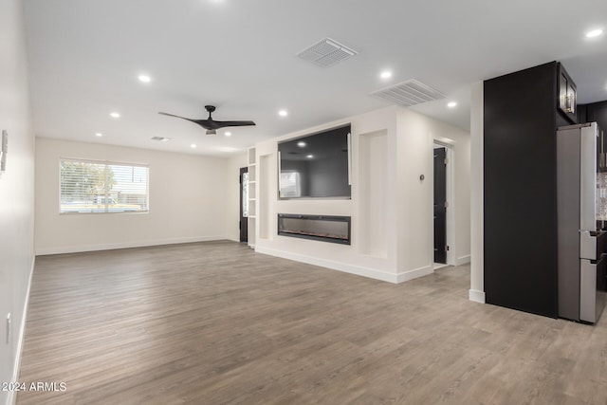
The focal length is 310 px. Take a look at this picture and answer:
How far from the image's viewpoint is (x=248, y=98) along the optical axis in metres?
4.19

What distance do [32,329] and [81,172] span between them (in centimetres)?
565

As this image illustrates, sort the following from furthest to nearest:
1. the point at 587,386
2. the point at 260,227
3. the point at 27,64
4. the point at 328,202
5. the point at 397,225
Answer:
the point at 260,227 → the point at 328,202 → the point at 397,225 → the point at 27,64 → the point at 587,386

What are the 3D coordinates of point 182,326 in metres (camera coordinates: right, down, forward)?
(-1.13, 1.16, 2.86)

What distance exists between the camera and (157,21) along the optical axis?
2.42 meters

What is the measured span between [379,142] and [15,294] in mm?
4574

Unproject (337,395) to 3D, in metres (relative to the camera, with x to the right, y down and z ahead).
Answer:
(0.20, 1.16, 1.84)

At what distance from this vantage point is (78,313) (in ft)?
10.6

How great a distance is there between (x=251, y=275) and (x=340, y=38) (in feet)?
12.0

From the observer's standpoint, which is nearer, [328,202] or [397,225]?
[397,225]

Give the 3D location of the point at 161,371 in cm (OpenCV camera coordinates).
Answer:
(-97, 116, 210)

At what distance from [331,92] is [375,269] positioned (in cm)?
269

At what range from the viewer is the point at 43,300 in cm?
366

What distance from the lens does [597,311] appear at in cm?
308

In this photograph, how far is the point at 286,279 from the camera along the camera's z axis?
184 inches

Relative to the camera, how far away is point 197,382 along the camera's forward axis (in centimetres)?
196

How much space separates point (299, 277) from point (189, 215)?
5448mm

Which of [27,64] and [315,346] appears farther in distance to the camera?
[27,64]

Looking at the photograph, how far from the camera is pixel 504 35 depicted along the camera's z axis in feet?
8.59

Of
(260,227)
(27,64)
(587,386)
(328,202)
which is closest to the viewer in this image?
(587,386)

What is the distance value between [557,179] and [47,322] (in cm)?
525

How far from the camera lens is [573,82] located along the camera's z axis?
3539 mm

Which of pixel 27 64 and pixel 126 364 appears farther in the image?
pixel 27 64
